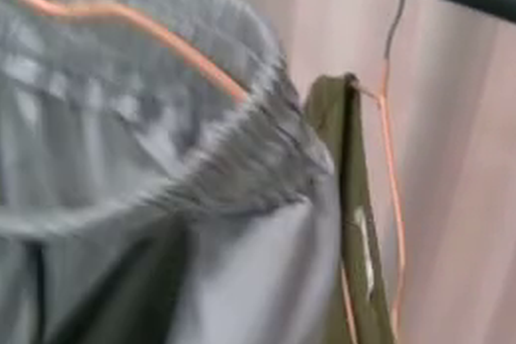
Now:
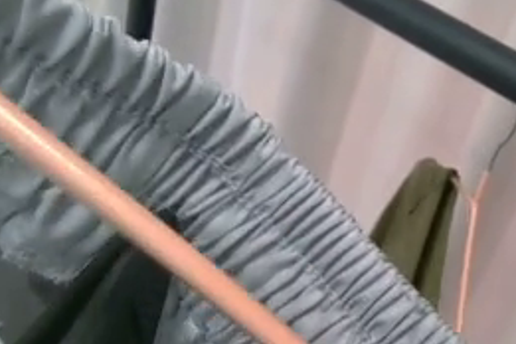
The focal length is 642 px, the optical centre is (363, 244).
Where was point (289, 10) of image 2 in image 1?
out of view
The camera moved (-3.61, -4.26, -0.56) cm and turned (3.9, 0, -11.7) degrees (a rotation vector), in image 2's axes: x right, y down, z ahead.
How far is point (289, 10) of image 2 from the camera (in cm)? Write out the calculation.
Same point in image 1: out of view, so can't triangulate
Estimated depth: about 125.6 cm
